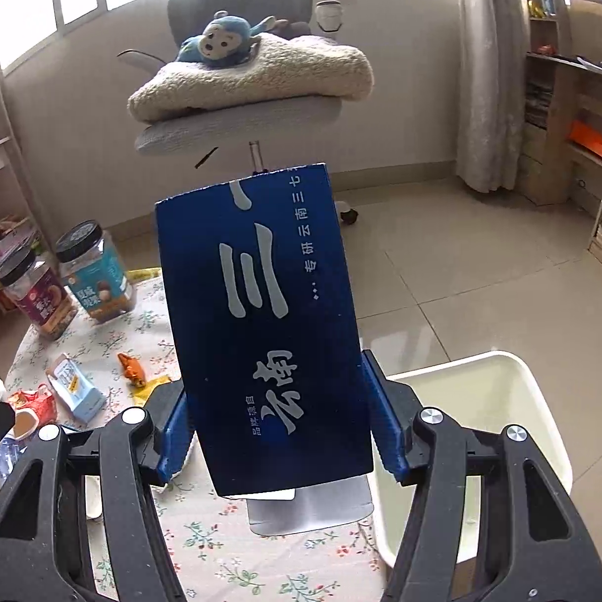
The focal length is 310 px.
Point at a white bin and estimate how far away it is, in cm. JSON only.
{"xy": [528, 404], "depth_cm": 25.8}
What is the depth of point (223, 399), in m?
0.089
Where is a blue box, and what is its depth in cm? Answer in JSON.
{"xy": [265, 325], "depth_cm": 8.9}
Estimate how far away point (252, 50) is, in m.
0.564
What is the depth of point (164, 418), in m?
0.076
